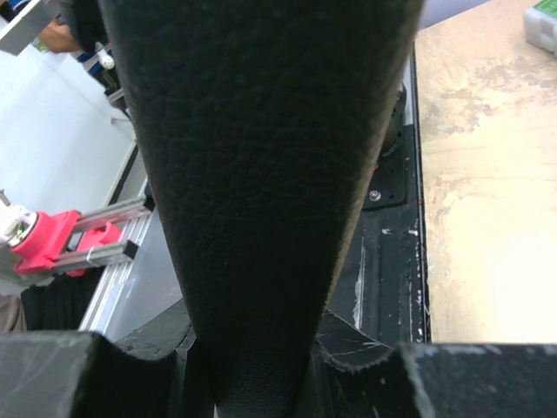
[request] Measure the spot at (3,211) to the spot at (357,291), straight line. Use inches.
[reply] 31.3 inches.
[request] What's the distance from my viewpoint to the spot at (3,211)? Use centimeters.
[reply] 79.5 centimeters.
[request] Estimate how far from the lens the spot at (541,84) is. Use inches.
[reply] 17.6 inches.
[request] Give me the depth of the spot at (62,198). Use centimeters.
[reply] 244.2 centimeters.
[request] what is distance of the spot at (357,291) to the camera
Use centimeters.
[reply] 41.6 centimeters.
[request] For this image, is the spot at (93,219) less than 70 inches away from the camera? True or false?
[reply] True.
